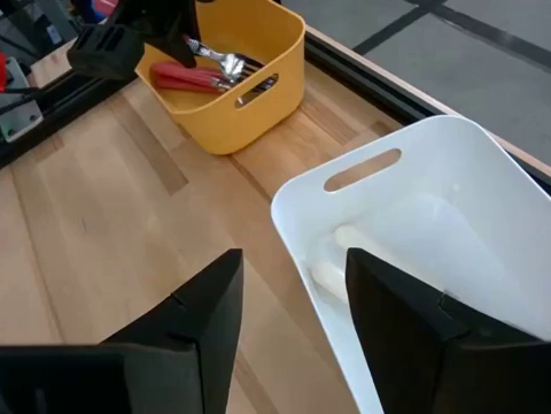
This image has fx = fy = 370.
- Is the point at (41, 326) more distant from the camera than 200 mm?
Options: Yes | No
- Yes
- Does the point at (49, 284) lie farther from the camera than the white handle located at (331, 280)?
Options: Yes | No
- Yes
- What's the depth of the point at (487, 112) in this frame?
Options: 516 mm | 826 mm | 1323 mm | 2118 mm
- 1323 mm
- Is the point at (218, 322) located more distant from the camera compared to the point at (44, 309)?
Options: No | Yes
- No
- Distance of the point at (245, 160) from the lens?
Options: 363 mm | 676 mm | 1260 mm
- 363 mm
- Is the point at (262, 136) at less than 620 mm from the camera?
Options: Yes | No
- Yes
